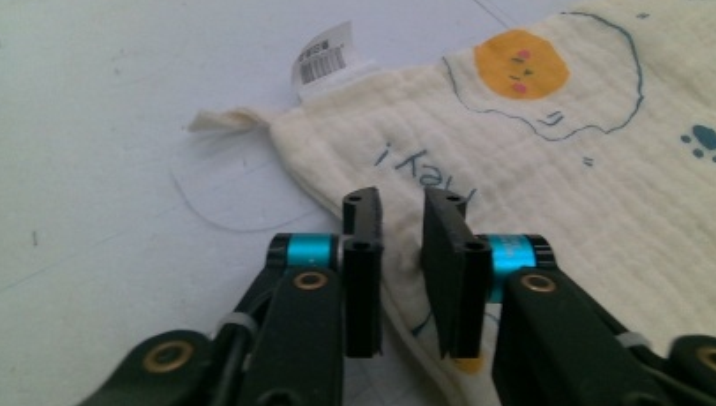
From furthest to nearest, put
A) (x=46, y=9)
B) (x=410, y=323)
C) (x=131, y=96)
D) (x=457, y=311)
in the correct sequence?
(x=46, y=9)
(x=131, y=96)
(x=410, y=323)
(x=457, y=311)

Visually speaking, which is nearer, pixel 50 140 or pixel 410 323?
pixel 410 323

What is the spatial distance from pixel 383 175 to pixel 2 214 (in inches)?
4.73

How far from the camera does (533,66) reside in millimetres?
149

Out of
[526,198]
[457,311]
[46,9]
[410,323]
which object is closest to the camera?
[457,311]

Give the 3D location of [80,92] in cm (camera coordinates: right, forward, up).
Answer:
(-10.5, 14.5, 4.2)

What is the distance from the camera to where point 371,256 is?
0.07 meters

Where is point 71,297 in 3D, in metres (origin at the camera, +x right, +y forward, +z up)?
(-0.080, 0.107, -0.026)

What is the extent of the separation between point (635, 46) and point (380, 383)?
0.17 meters

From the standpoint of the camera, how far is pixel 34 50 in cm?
15.7

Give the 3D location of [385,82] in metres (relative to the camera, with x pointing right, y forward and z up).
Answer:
(0.010, 0.145, 0.046)

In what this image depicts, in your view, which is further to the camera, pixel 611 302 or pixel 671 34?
pixel 671 34

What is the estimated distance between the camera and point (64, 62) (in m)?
0.15

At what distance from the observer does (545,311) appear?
2.43 inches

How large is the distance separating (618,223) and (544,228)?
2.4cm

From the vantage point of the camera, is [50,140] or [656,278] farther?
[50,140]

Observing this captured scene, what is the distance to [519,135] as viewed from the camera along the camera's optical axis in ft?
0.43

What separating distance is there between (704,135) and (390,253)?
12.5 centimetres

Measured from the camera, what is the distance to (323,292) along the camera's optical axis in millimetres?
67

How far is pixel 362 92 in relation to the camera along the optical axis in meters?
0.14

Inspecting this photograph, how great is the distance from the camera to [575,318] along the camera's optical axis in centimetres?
6.0

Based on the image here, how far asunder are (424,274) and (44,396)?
0.10m

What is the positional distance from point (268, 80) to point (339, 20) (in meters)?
0.04
